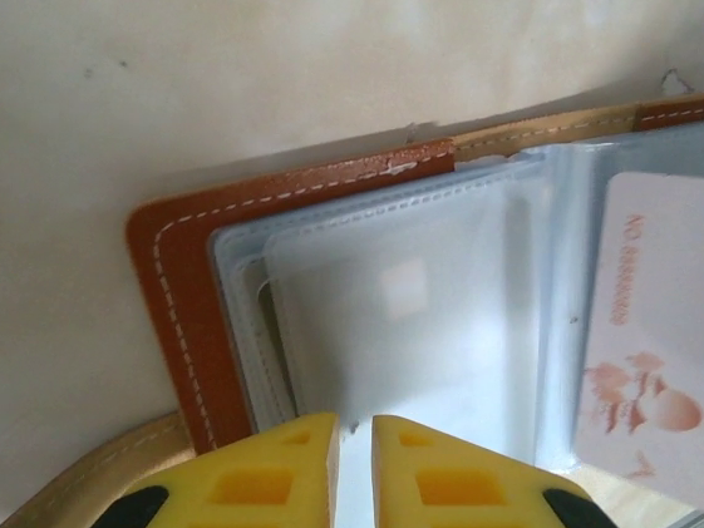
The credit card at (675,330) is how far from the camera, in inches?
Approximately 3.8 inches
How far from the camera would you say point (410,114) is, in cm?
Approximately 8.8 centimetres
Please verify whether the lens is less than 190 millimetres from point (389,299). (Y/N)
Y
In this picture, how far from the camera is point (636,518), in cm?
Approximately 20.1 centimetres
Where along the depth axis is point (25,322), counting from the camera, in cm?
Approximately 7.6 centimetres
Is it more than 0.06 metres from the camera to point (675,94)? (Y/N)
Y
